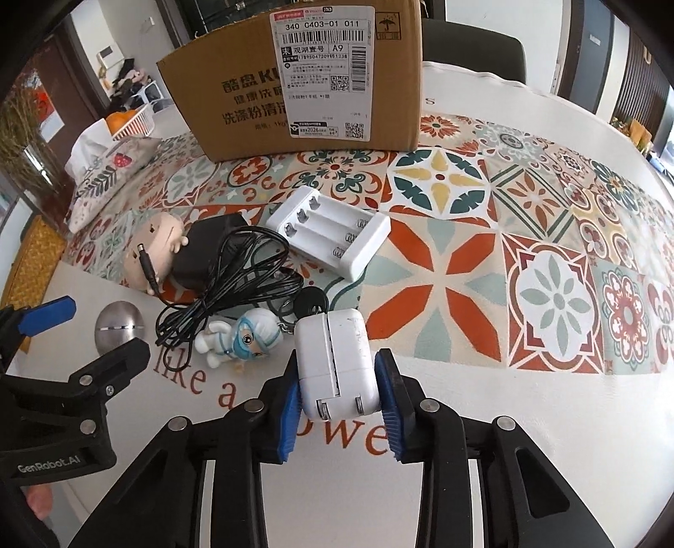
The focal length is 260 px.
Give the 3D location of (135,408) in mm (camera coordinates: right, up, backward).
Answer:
(-159, -91, -138)

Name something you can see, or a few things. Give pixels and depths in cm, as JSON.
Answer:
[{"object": "small white-and-blue figurine", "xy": [236, 339], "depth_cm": 12.5}, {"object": "white battery charger", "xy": [331, 232], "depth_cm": 17.0}, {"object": "patterned runner", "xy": [547, 235], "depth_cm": 15.4}, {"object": "white plug adapter", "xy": [334, 364], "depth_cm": 9.5}]

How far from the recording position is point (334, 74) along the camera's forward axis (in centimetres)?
14.7

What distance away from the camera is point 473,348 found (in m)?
0.130

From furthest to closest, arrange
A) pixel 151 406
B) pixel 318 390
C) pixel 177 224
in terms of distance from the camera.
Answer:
1. pixel 177 224
2. pixel 151 406
3. pixel 318 390

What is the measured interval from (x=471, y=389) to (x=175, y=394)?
0.185 metres

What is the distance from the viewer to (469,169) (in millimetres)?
194

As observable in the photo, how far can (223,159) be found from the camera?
248 millimetres

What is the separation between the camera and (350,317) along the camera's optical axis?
10.2 centimetres

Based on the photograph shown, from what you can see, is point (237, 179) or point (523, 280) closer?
point (523, 280)

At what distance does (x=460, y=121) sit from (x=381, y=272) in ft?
0.778

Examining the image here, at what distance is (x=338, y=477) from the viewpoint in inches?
4.32

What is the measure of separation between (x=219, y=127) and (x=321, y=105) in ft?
0.365

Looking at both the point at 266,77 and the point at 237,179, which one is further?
the point at 237,179

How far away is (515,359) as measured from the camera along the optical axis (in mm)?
122

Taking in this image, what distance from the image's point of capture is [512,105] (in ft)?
0.866

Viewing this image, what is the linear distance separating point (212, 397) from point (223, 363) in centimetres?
2.3

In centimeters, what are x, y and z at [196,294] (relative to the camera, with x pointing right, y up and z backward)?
(-10.7, -0.3, -17.3)
